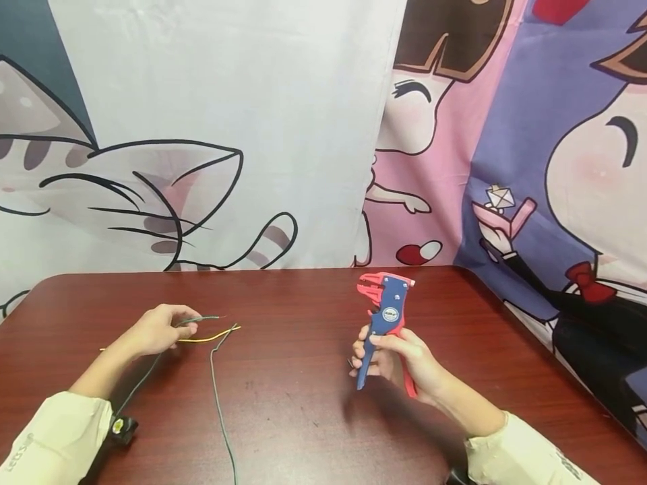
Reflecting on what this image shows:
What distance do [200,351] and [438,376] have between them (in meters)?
0.377

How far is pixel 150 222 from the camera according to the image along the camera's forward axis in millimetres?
618

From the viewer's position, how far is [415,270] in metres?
0.818

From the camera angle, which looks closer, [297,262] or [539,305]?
[539,305]

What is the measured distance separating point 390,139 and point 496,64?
208 millimetres

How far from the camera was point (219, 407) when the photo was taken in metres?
0.449

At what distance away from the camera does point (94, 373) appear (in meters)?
0.349

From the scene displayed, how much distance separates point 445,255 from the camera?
0.827 m

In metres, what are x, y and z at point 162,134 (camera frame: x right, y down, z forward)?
(-0.279, -0.208, 0.522)

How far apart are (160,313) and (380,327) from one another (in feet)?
1.037

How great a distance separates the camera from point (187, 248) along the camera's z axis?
0.673 metres

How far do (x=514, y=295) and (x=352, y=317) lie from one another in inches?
13.71

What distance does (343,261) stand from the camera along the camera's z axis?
0.773 meters

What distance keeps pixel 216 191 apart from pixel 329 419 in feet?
1.553

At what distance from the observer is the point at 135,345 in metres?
0.384

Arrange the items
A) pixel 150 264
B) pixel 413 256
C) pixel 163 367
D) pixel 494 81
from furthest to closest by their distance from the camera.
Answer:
pixel 413 256
pixel 150 264
pixel 494 81
pixel 163 367

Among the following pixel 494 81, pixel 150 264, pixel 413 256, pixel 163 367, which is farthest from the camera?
pixel 413 256

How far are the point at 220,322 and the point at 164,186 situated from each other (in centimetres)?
30.5

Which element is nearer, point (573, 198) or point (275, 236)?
point (573, 198)

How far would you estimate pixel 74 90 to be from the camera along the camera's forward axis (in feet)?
1.490

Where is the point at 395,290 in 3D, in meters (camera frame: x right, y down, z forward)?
(0.096, 0.072, 0.436)

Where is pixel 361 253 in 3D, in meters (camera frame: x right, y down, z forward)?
(0.090, 0.030, 0.768)

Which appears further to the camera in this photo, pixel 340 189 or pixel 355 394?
pixel 340 189
